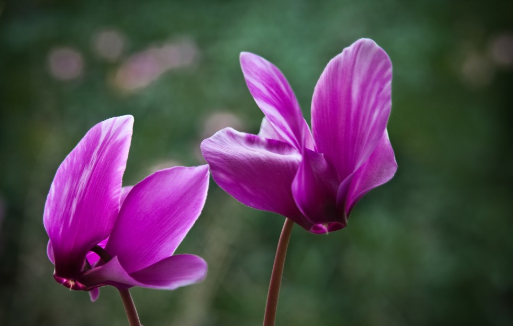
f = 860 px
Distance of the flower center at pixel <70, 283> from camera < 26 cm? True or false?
True.

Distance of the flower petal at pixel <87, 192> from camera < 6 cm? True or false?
False.

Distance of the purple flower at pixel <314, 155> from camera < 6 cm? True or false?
False.

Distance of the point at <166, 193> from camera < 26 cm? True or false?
True.

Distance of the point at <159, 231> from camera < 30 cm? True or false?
True.

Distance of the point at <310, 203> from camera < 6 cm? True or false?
False.

